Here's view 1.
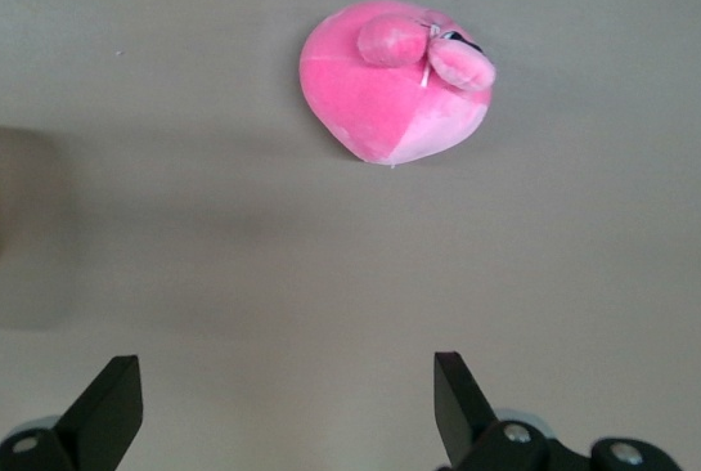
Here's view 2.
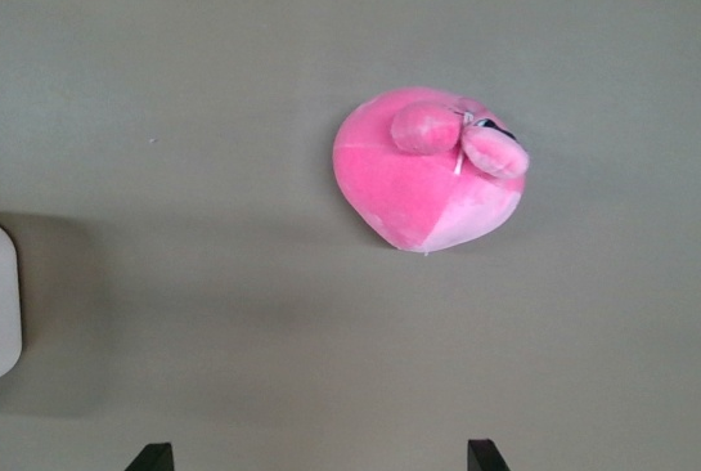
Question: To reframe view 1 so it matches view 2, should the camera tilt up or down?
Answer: up

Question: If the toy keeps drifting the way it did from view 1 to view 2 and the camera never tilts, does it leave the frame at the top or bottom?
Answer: bottom

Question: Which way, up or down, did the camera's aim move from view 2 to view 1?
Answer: down

